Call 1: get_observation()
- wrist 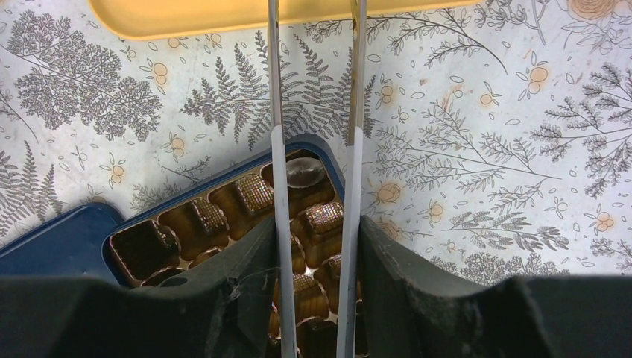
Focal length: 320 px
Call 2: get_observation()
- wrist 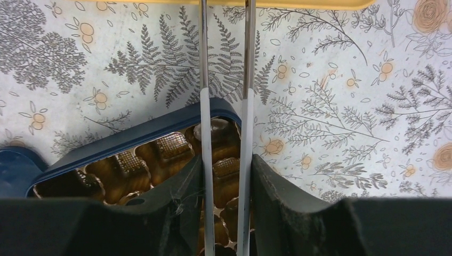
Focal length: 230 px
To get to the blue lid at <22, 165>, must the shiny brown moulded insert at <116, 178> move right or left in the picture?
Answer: Left
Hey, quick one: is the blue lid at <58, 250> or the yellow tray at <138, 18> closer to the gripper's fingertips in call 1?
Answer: The yellow tray
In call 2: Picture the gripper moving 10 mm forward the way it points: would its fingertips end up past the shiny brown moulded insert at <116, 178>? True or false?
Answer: False
